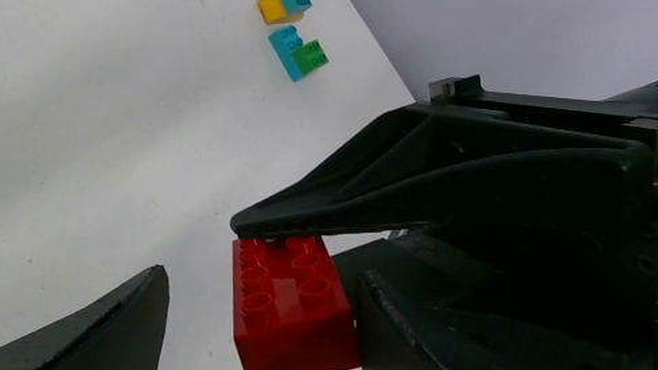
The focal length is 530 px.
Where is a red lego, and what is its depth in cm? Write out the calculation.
Position in the image: (295, 333)
Endpoints: (235, 319), (343, 292)
Apparent span = √((343 - 235)² + (319 - 292)²) = 111 px
Real span ≈ 3.0 cm
Depth = focal length × real span / apparent span = 530 × 3.0 / 111 = 14.3 cm
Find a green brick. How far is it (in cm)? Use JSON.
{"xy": [310, 57], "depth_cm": 63.3}
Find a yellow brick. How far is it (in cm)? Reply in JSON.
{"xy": [271, 4], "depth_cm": 63.9}
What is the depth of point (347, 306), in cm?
13.9
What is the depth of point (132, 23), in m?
0.52
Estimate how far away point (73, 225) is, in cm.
43.2
